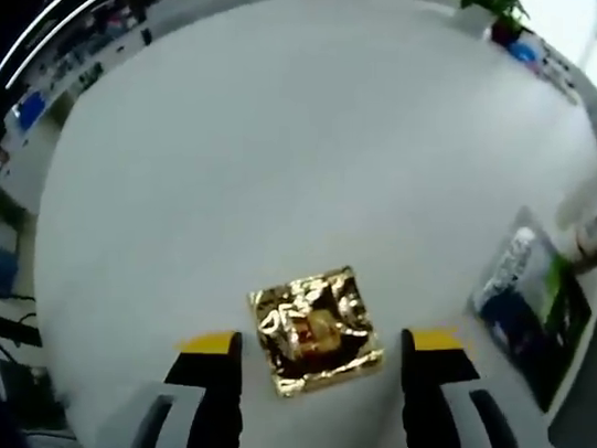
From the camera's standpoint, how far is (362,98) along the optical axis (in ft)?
0.67

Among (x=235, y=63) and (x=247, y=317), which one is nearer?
(x=247, y=317)

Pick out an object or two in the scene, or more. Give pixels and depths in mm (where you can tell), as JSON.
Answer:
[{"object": "sachet", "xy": [529, 301]}, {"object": "crinkled gold foil packet", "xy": [316, 332], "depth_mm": 118}]

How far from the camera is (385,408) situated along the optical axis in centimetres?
9.4

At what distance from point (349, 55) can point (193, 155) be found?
0.792 feet

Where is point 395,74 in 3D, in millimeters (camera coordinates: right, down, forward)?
(116, -186, 228)

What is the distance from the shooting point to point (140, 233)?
0.513ft

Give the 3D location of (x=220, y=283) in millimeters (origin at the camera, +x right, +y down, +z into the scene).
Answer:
(-48, 36, 135)

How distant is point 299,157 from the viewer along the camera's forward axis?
6.78 inches

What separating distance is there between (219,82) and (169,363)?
29.6 centimetres

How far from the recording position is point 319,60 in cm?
24.9

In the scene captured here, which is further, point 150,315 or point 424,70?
point 424,70

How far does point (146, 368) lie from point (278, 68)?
32.5cm

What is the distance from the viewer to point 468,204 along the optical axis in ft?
0.47

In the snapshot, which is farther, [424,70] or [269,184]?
[424,70]

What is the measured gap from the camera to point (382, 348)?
110 mm

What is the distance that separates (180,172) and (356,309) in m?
0.17

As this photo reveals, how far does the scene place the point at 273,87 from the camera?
22.2 cm
